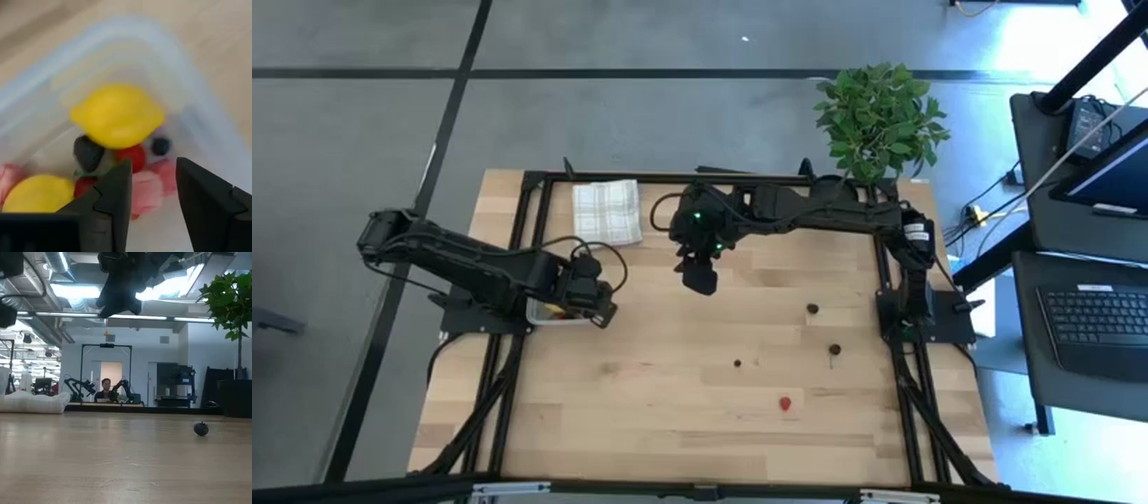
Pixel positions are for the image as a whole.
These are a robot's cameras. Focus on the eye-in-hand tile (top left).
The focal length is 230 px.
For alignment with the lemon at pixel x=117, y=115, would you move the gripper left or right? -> Hmm, left.
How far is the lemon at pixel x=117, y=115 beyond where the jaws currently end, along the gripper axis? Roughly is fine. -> About 4 centimetres.
